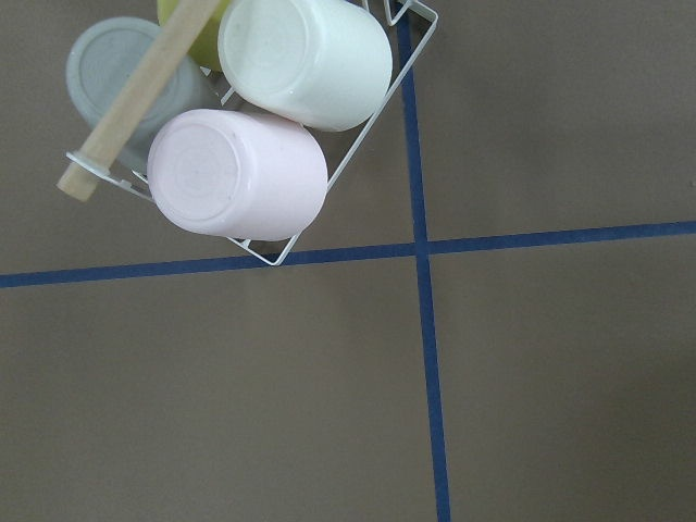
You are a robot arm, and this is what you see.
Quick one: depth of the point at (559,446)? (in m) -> Around 0.374 m
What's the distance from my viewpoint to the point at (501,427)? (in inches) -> Around 14.8 in
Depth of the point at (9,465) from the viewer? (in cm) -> Around 39.1 cm
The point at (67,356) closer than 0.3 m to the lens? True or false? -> False
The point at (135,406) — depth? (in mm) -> Around 389 mm
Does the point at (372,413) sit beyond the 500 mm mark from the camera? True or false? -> False
